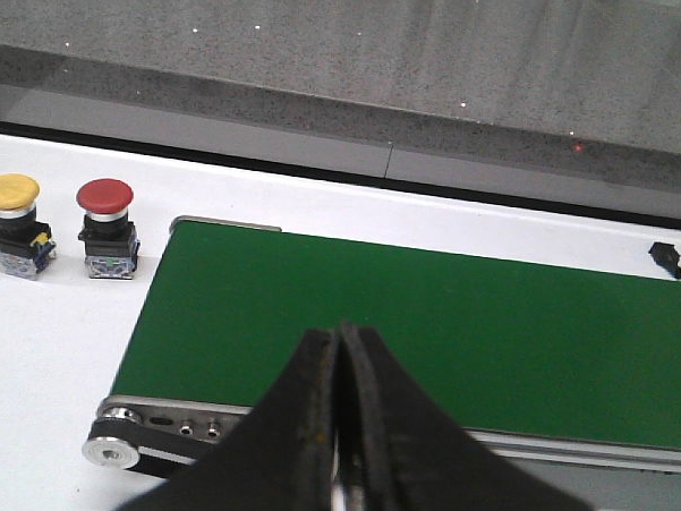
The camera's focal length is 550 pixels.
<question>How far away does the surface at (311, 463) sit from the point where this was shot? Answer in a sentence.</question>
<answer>The camera is separated from the surface at (311, 463) by 6.7 centimetres.</answer>
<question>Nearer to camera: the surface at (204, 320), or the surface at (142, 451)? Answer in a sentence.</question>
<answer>Checking the surface at (204, 320) against the surface at (142, 451), the one with less depth is the surface at (142, 451).</answer>
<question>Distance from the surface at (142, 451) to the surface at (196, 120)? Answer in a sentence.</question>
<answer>The distance separating the surface at (196, 120) and the surface at (142, 451) is roughly 36.5 centimetres.</answer>
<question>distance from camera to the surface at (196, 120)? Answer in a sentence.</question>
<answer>The depth of the surface at (196, 120) is 55.9 centimetres.</answer>
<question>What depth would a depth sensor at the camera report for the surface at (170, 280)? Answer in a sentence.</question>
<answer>The surface at (170, 280) appears at a camera distance of 36.1 centimetres.</answer>
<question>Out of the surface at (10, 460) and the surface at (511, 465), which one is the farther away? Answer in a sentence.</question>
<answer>Between the surface at (10, 460) and the surface at (511, 465), the object deeper in the scene is the surface at (10, 460).</answer>
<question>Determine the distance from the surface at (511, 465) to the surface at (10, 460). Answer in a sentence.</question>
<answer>The Euclidean distance from the surface at (511, 465) to the surface at (10, 460) measures 34.9 centimetres.</answer>
